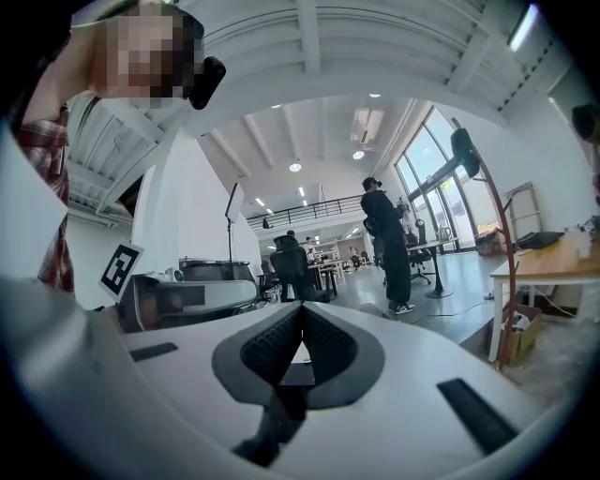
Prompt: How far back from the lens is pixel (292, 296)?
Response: 1396 millimeters from the camera.

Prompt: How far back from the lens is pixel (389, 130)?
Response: 3877 millimeters from the camera.

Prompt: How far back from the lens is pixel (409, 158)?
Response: 4112 millimeters from the camera.

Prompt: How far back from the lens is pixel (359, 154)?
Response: 5156 millimeters from the camera.

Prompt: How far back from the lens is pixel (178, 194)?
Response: 1011 millimeters from the camera.

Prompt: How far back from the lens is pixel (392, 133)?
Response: 3808 millimeters from the camera.

